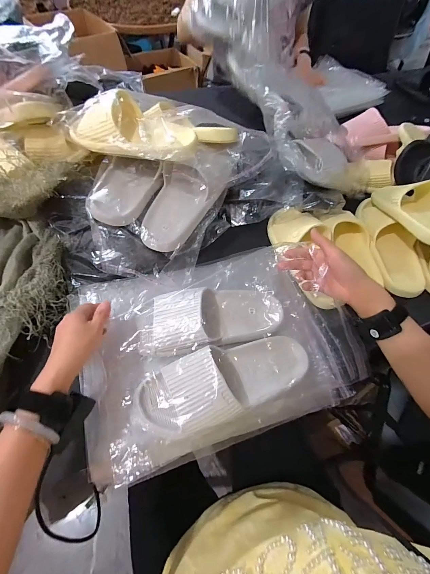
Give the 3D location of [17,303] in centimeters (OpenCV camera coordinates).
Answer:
(-30.1, 2.6, 41.6)

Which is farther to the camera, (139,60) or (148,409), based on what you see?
(139,60)

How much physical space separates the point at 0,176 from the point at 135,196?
0.221m

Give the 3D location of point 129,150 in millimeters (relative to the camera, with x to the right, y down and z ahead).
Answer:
(-143, -227, 456)

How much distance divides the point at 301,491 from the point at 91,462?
32.9 centimetres

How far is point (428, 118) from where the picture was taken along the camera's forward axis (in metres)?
0.939

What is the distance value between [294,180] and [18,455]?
1.973 feet

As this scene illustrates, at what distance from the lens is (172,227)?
502 mm

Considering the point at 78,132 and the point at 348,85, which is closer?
the point at 78,132

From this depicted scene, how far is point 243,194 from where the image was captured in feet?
1.876

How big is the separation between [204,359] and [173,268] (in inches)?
7.27

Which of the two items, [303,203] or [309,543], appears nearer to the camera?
[309,543]

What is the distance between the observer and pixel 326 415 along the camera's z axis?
0.947m

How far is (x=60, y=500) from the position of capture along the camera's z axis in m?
1.038

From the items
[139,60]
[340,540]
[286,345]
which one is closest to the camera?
[340,540]

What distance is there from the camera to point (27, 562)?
0.879m

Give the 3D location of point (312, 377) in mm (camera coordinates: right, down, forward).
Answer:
(152, 142, 427)

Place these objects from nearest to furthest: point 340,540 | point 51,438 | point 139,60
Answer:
point 340,540
point 51,438
point 139,60

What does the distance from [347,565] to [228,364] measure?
25.5cm

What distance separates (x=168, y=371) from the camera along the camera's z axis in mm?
392

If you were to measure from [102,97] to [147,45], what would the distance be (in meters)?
2.370

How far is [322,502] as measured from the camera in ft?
1.359

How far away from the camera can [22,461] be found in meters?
0.272
